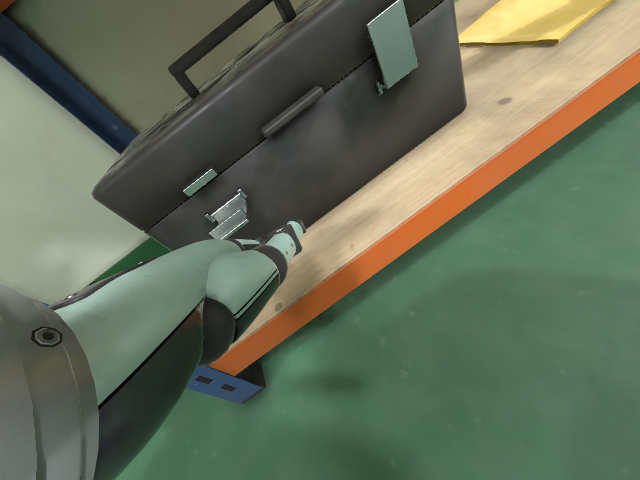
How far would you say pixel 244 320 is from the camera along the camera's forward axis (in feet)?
0.298

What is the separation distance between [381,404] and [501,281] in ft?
0.606

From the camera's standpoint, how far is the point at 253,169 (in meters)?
0.275

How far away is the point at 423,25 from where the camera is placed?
0.844 ft

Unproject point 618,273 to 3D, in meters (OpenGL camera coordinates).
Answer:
(0.276, -0.031, -0.241)

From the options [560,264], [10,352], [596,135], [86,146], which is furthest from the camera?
[86,146]

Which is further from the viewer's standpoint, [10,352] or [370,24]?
[370,24]

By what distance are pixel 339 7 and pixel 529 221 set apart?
30.5cm

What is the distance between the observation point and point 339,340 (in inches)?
13.28

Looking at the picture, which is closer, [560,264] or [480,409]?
[480,409]

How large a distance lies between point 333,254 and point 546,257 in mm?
227

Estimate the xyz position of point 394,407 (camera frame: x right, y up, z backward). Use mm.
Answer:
(75, -169, -263)

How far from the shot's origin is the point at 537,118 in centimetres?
26.8

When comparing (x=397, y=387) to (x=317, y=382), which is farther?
(x=317, y=382)

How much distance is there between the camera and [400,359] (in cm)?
28.8

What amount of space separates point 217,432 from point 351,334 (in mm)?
220

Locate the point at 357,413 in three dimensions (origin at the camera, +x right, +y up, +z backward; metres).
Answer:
(0.040, -0.184, -0.276)

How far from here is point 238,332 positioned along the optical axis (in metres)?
0.090

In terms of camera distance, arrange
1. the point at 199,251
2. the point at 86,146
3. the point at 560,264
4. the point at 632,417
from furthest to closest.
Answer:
the point at 86,146 → the point at 560,264 → the point at 632,417 → the point at 199,251

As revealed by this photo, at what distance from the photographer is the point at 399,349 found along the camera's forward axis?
0.967 feet

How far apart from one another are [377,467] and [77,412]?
0.943 feet

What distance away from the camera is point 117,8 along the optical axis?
16.75 inches

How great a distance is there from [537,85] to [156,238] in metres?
0.458
